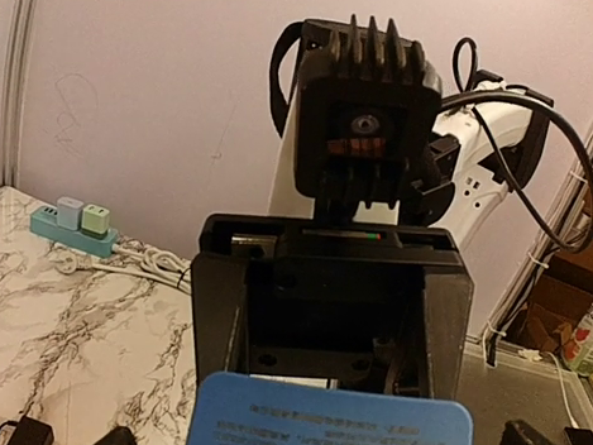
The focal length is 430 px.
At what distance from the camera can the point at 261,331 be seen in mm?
163

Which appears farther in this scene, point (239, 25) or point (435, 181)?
point (239, 25)

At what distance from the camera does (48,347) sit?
1.483ft

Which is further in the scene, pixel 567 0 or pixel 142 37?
pixel 142 37

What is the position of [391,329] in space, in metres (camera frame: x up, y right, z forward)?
(-0.041, 0.037, 0.159)

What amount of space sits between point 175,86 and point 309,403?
2.188ft

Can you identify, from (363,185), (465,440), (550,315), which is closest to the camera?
(465,440)

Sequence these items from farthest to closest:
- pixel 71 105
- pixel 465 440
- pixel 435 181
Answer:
pixel 71 105 > pixel 435 181 > pixel 465 440

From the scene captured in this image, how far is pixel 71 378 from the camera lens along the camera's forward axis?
42.6 cm

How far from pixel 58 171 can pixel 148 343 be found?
44.7cm

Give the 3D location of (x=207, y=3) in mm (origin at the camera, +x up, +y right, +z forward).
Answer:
(344, -142, 604)

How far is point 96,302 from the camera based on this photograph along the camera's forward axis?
1.815ft

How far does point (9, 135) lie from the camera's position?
0.721 metres

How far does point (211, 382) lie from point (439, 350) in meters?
0.071

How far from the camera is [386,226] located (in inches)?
6.51

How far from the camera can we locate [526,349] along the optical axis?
750mm

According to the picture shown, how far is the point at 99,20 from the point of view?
0.636m

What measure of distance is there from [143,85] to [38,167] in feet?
1.008

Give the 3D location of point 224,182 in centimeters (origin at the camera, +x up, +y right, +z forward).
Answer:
(6.7, -12.1, 71.1)

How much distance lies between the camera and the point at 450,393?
4.47 inches

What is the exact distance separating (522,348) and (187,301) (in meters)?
0.655

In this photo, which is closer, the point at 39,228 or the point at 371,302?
the point at 371,302

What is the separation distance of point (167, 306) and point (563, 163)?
657 mm
